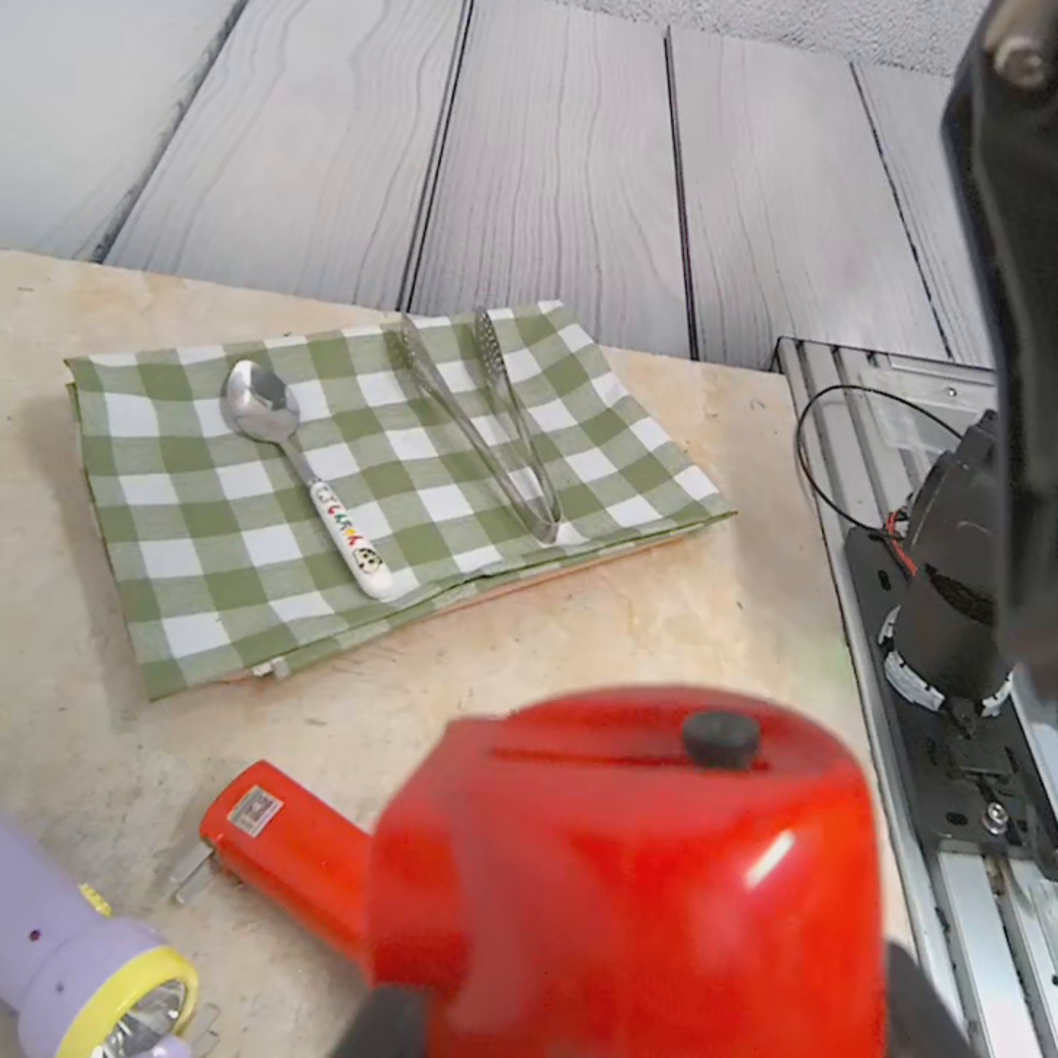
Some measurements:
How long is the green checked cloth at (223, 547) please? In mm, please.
I'd say 311 millimetres.
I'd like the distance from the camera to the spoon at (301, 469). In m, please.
I'd estimate 0.518 metres.
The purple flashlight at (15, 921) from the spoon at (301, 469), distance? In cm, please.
I get 24.1 centimetres.
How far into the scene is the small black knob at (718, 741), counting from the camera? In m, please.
0.077 metres or so.
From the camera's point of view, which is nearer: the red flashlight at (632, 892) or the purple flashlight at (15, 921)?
The red flashlight is nearer.
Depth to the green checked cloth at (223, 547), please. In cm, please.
It's roughly 47.2 centimetres from the lens.
